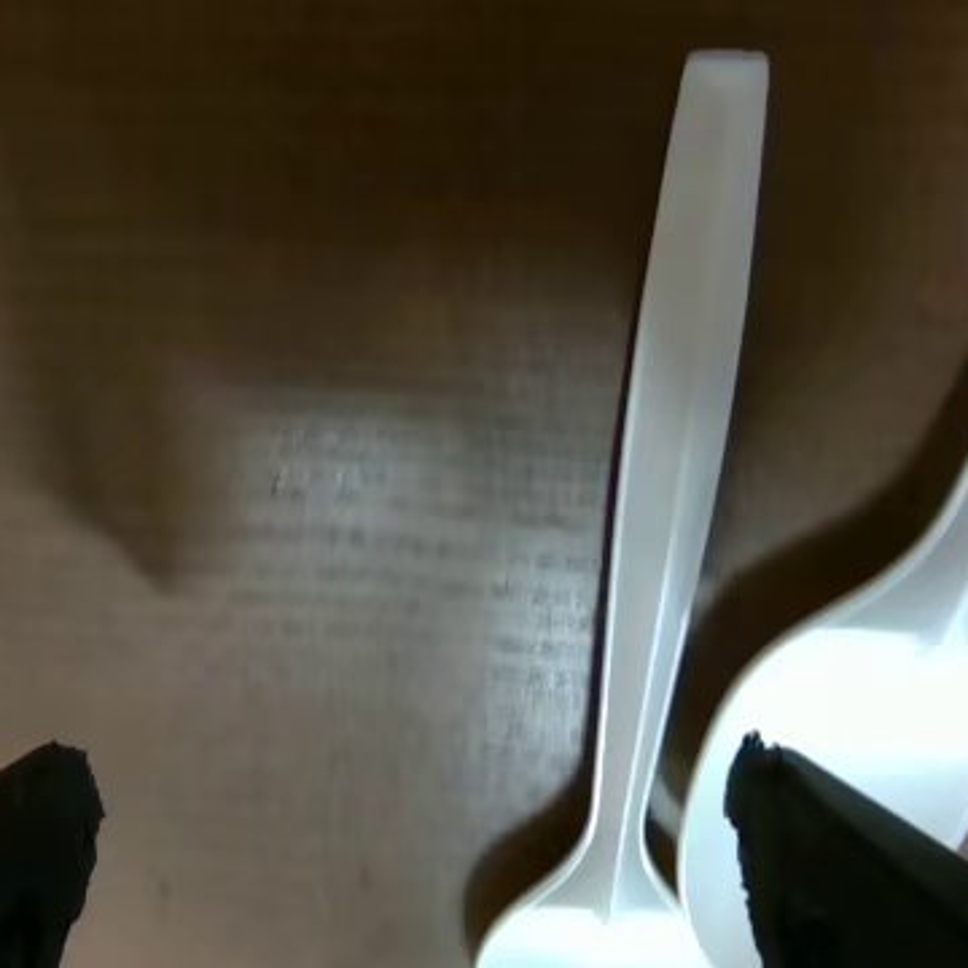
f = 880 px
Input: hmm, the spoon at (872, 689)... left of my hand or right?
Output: right
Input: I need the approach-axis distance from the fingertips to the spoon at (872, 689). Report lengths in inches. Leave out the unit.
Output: 0.6
